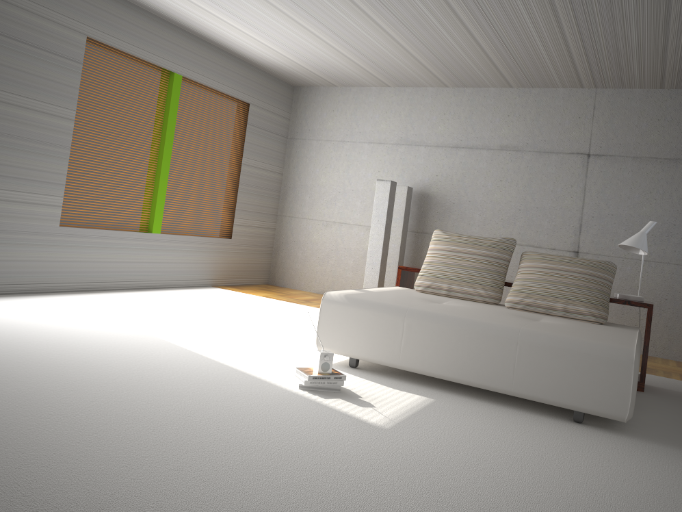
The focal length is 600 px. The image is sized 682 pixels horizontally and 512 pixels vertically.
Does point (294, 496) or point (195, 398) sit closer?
point (294, 496)

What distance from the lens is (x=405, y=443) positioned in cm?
304

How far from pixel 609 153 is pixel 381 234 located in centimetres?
296

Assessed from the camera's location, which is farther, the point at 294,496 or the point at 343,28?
the point at 343,28

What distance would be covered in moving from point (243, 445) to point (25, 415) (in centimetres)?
98

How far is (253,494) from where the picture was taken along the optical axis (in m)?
2.28

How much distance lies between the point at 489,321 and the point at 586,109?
4.57 metres

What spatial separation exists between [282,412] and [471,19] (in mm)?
4167

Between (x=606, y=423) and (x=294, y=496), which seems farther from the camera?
(x=606, y=423)

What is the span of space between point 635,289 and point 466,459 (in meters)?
5.17

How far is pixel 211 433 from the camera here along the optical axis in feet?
9.28

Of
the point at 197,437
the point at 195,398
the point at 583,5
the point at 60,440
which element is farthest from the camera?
the point at 583,5

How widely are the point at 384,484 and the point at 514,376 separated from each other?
167 centimetres

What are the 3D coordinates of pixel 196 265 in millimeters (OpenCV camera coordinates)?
(-1889, 116, 7958)

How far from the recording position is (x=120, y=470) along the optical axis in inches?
91.7

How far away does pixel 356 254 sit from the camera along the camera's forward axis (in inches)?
348

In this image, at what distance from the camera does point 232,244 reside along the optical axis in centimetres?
857

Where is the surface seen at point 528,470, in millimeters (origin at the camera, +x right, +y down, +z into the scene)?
(869, 990, 2886)

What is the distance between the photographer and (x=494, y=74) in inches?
290

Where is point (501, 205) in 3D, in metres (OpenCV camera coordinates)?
(2.10, -0.66, 7.90)

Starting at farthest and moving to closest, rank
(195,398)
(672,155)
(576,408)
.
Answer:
(672,155)
(576,408)
(195,398)

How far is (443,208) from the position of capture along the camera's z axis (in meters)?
8.25

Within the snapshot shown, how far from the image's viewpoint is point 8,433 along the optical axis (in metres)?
2.53
